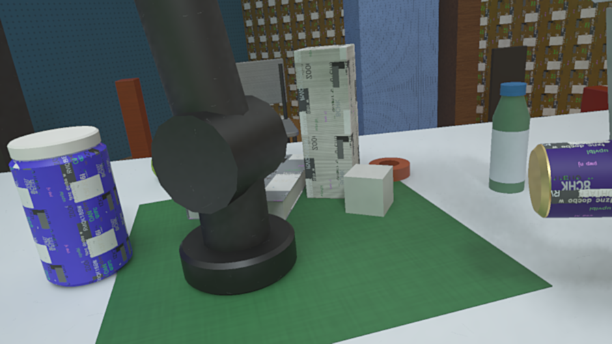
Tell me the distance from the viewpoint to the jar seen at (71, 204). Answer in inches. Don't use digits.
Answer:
Sixteen inches
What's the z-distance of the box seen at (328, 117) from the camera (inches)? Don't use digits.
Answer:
Twenty-two inches
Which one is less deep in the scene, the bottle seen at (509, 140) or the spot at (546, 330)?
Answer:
The spot at (546, 330)
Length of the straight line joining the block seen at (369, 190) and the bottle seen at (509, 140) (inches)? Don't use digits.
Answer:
Eight inches
